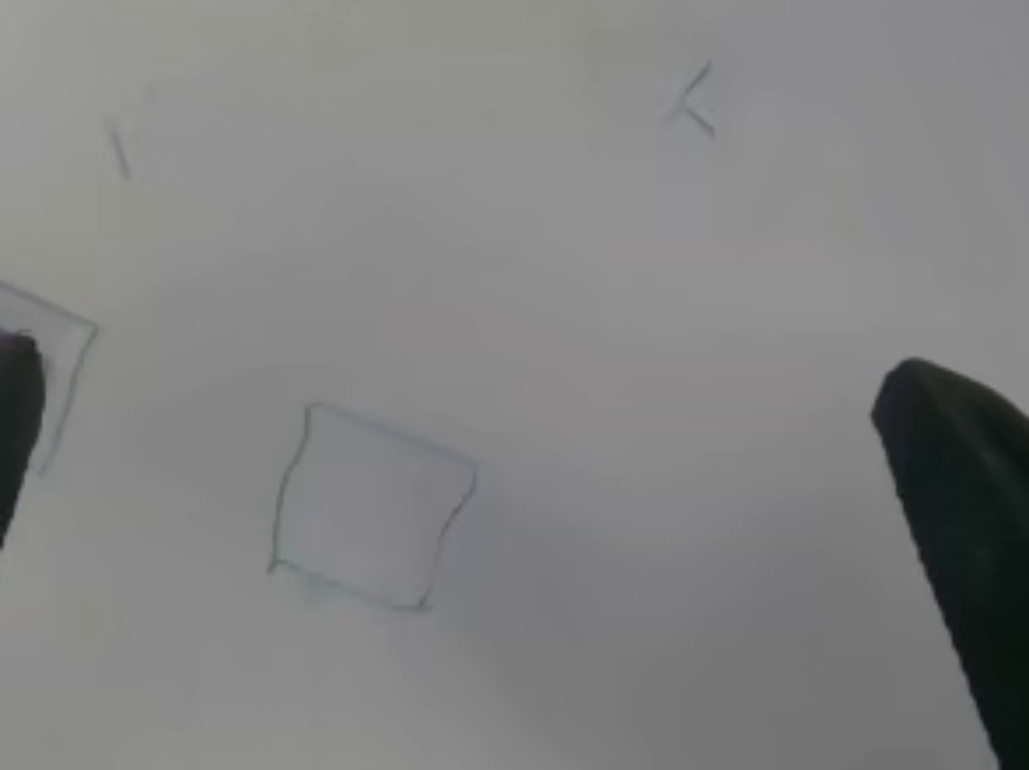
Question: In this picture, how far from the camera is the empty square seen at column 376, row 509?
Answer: Approximately 31.6 centimetres.

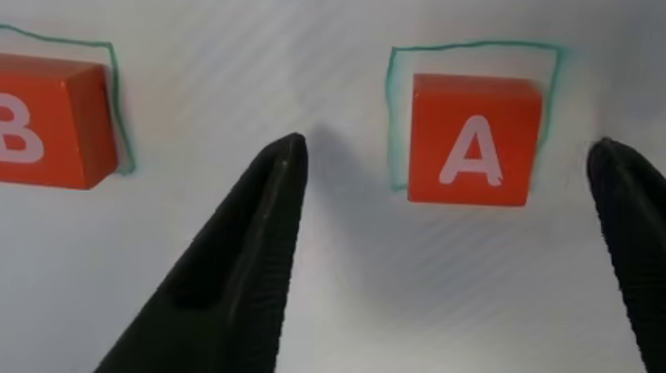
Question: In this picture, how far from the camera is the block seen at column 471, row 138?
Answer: Approximately 11.8 centimetres.

